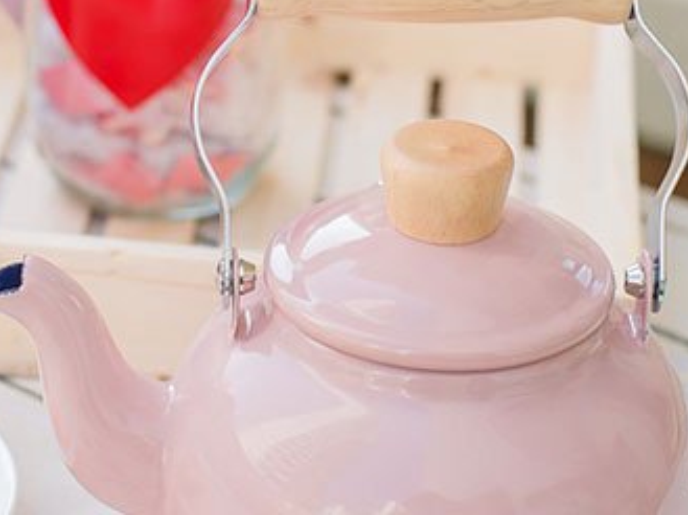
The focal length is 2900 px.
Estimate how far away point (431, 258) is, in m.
0.778
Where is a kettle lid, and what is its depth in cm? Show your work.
Pixel: (440, 262)
Edges: (268, 250), (611, 275)
Size in pixels = √((611 - 268)² + (275 - 250)²) = 344 px
True size ≈ 9.2 cm
Distance from the camera = focal length × true size / size in pixels = 2900 × 9.2 / 344 = 77.6 cm
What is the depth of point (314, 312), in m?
0.775
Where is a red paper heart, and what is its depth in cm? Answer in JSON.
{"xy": [136, 3], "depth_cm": 104.2}
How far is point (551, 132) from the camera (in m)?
1.142
